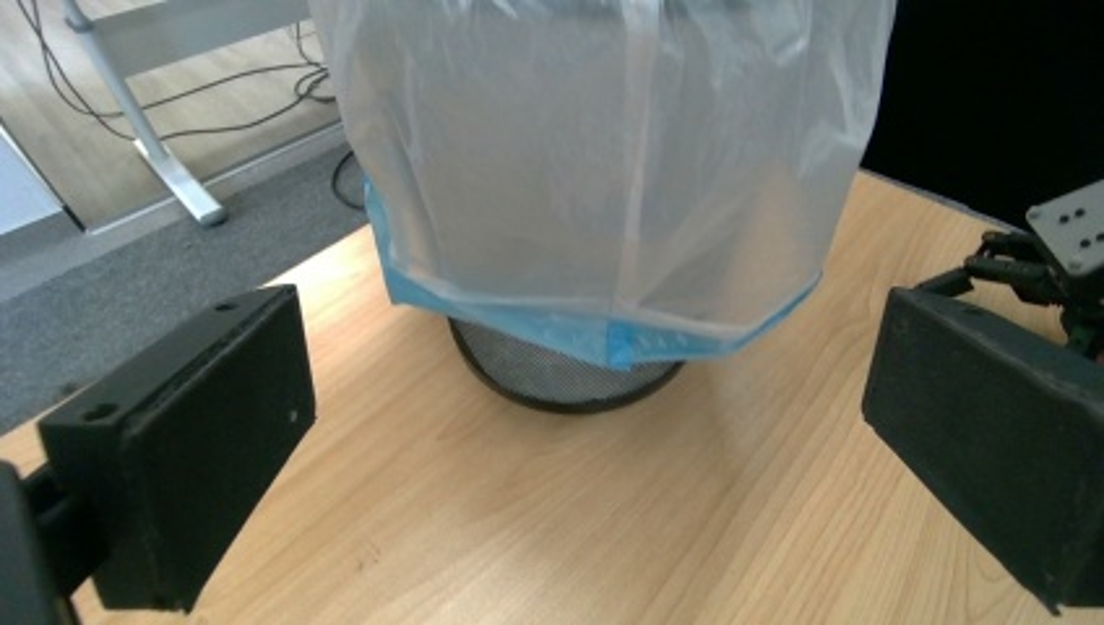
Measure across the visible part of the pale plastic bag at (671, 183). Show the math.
Real size: about 19.1 cm
Edge pixels: (371, 183), (847, 183)
Apparent size = 847 - 371 = 476 px
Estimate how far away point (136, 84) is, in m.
1.934
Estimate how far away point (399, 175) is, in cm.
23.3
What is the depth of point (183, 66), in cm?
200.9
